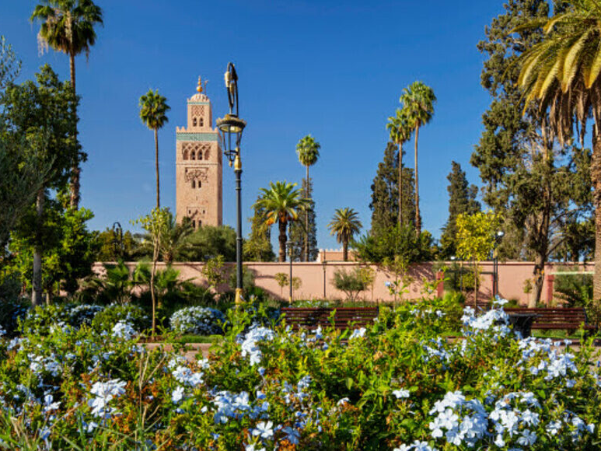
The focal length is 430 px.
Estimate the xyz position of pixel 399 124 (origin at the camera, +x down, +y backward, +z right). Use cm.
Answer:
(-860, -3696, 846)

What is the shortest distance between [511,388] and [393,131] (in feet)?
122

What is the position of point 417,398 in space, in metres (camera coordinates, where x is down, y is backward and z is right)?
(0.86, -2.15, 0.58)

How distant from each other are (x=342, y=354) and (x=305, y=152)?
143ft

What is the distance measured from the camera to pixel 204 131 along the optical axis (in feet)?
206

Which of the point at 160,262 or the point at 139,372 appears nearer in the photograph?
the point at 139,372

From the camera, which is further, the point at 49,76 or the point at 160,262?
the point at 160,262

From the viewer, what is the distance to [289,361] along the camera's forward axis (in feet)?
7.55

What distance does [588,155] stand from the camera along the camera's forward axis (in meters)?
20.9

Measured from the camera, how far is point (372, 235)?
2766cm

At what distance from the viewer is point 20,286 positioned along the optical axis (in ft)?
24.8

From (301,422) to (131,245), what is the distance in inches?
1389

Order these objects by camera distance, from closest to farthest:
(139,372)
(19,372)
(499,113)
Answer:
(139,372)
(19,372)
(499,113)

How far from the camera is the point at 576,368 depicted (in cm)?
234

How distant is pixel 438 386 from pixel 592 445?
0.80 meters

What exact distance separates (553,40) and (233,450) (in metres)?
13.8

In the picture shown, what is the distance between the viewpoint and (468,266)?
25590mm

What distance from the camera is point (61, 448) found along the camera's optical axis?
1.90 m

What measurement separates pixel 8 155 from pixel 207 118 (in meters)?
59.6

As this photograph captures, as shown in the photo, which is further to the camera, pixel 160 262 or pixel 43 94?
pixel 160 262

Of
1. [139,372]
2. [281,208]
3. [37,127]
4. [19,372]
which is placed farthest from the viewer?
[281,208]

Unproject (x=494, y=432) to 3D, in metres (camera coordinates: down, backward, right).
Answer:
(0.93, -1.94, 0.87)

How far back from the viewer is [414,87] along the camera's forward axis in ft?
112
